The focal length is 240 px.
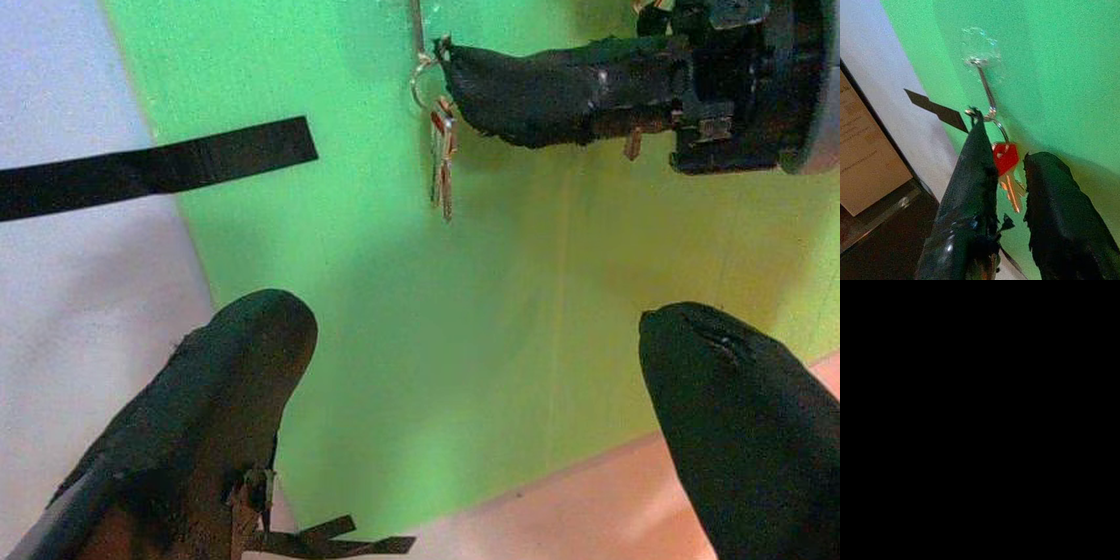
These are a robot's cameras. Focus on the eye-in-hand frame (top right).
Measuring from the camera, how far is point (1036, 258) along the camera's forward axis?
0.241ft

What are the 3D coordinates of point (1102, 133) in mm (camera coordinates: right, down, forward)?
(41, -2, 76)

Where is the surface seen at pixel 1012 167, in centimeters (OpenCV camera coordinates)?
(1.7, 1.4, 12.2)

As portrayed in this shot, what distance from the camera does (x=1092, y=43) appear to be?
6.3 cm

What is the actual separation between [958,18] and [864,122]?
0.49 meters

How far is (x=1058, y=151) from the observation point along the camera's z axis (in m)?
0.10

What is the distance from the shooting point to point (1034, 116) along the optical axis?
0.319ft

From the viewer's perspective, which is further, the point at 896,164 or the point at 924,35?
the point at 896,164

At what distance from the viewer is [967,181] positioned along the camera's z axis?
67 millimetres

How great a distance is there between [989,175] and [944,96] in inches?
4.09

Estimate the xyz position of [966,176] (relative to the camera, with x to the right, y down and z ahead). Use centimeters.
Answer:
(-0.4, 1.1, 6.9)

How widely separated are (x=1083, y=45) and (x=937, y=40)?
83 mm

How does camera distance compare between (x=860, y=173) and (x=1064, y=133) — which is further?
(x=860, y=173)

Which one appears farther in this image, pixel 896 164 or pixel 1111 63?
pixel 896 164

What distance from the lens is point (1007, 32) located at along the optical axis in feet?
0.28

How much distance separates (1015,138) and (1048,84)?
0.131ft

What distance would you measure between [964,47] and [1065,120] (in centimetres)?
5.7

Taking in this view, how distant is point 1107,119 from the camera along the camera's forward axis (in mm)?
72

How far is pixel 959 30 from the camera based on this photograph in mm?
103

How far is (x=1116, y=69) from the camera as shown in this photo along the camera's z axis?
0.06 meters

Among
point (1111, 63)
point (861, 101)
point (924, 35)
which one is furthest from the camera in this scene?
point (861, 101)

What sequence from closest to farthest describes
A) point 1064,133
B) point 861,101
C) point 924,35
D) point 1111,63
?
point 1111,63 < point 1064,133 < point 924,35 < point 861,101

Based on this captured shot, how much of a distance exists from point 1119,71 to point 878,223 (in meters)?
0.59
